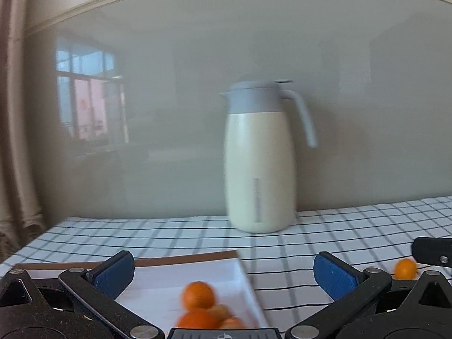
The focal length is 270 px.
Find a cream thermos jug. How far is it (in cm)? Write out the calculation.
Pixel: (260, 175)
Edges: (268, 81), (273, 231)
Size in the image = √((273 - 268)² + (231 - 81)²) = 150 px
Physical size ≈ 26.7 cm
Distance = focal length · physical size / size in the image = 270 · 26.7 / 150 = 48.1 cm
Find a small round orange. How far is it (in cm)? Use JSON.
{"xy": [197, 294], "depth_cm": 27.8}
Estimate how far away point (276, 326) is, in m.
0.265
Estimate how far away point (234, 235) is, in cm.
50.3
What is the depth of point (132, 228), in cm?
55.9
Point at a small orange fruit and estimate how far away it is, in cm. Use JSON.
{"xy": [197, 319], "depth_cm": 23.8}
